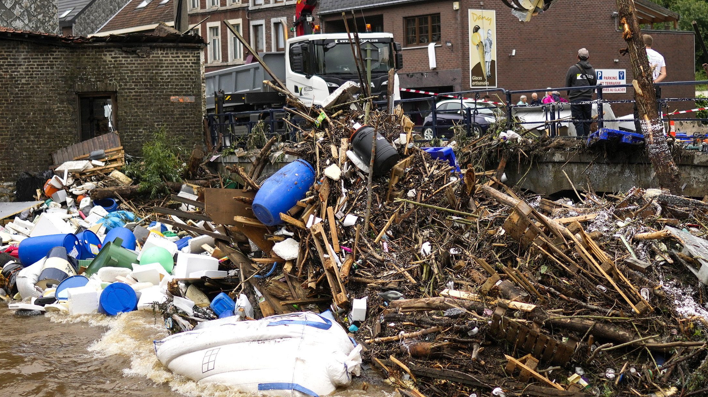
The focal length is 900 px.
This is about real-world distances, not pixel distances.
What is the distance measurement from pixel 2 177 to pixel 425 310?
554 inches

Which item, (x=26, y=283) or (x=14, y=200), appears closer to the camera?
(x=26, y=283)

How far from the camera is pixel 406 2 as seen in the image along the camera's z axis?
1335 inches

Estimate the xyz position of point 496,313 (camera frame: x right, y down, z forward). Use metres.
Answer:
(1.20, 0.97, 7.48)

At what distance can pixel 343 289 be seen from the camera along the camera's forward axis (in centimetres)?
945

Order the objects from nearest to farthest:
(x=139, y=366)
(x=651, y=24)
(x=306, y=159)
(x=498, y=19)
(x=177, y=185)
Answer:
(x=139, y=366)
(x=306, y=159)
(x=177, y=185)
(x=498, y=19)
(x=651, y=24)

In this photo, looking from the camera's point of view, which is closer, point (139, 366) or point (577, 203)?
point (139, 366)

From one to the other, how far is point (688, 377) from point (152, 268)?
7997 mm

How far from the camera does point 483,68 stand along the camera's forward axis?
3292 cm

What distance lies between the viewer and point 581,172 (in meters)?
13.6

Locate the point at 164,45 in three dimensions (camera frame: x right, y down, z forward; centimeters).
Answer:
(-441, -357, 2102)

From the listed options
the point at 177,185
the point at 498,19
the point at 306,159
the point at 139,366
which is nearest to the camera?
the point at 139,366

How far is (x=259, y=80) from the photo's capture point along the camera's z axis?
27821 mm

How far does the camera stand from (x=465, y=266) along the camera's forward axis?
9.04m

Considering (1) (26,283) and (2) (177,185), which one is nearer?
(1) (26,283)

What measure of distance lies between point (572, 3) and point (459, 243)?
88.7 ft

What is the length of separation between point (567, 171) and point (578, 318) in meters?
6.73

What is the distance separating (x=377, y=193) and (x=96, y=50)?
1204 cm

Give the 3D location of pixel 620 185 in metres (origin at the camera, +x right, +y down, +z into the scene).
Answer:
(3.90, -0.19, 13.07)

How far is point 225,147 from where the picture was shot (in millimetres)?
21089

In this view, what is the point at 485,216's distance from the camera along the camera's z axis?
9693mm

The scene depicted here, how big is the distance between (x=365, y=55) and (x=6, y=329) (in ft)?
37.0

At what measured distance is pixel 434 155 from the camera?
38.1ft
